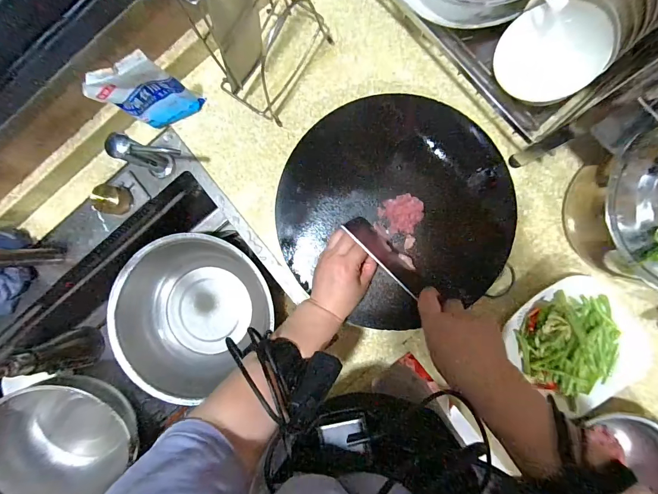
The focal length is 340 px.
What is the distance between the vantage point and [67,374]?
2.319 feet

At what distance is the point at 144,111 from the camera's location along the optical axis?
0.526 meters

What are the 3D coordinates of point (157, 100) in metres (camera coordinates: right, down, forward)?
(-0.258, -0.221, 0.519)

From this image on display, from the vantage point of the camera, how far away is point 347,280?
45.6 cm

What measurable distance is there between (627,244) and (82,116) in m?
0.765

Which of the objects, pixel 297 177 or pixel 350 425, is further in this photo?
pixel 297 177

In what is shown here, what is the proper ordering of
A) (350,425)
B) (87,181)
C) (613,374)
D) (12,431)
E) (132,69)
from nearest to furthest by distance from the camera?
(350,425)
(132,69)
(613,374)
(87,181)
(12,431)

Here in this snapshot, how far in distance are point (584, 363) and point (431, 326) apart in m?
0.260

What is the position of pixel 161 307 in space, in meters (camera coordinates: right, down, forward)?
(-0.376, 0.136, 0.772)

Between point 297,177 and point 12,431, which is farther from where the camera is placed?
point 12,431

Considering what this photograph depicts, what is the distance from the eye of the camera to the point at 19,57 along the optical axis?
1.401 feet

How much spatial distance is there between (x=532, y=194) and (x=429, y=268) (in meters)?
0.205

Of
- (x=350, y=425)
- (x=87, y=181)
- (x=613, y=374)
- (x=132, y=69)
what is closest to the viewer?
(x=350, y=425)

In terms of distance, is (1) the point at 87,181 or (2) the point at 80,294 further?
(2) the point at 80,294

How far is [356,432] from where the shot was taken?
1.172ft

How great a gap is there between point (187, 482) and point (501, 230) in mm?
475

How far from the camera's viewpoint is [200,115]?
0.576 meters

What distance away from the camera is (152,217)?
636 mm

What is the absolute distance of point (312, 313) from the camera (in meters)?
0.448

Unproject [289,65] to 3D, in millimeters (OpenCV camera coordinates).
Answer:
(-65, -298, 562)

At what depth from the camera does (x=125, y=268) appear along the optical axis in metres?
0.707

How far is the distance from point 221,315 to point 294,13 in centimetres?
61.2

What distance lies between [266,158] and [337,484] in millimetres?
460
